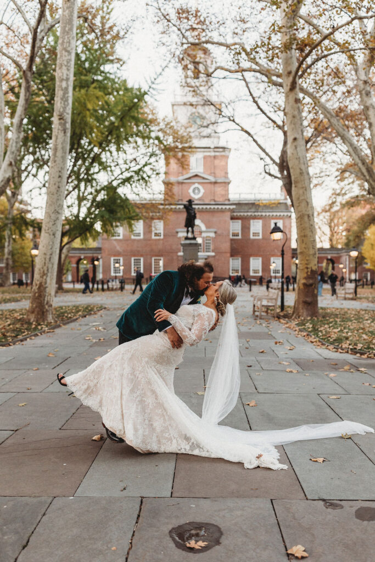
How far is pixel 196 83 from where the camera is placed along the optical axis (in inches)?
795

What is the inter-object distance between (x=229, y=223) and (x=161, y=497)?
163 ft

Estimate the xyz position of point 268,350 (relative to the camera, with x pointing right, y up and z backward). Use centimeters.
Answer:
(158, -136, -880)

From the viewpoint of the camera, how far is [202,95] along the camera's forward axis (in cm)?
1941

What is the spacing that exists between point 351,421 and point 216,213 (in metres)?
48.0

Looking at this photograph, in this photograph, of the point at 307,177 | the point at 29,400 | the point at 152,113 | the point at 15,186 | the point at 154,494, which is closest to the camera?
the point at 154,494

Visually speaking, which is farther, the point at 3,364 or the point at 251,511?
the point at 3,364

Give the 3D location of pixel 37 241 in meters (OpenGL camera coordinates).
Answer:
(-10.85, 2.88, -32.56)

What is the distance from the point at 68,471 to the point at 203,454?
42.0 inches

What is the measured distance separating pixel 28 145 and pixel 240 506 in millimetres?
23580

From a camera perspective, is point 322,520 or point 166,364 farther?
point 166,364

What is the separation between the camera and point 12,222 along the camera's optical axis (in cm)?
2395

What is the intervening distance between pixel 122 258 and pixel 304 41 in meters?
44.2

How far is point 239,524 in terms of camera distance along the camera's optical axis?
262 centimetres

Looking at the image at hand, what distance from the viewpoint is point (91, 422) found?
4574 millimetres

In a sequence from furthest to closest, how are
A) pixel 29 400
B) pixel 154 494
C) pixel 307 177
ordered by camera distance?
pixel 307 177
pixel 29 400
pixel 154 494

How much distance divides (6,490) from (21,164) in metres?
24.3

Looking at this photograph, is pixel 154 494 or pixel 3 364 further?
pixel 3 364

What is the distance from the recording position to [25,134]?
869 inches

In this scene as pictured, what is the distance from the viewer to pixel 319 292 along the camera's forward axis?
95.5 ft

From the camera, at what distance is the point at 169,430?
12.3 feet

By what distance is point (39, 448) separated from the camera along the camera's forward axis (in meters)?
3.84

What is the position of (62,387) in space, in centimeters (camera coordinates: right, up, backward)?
(-165, -141, -595)
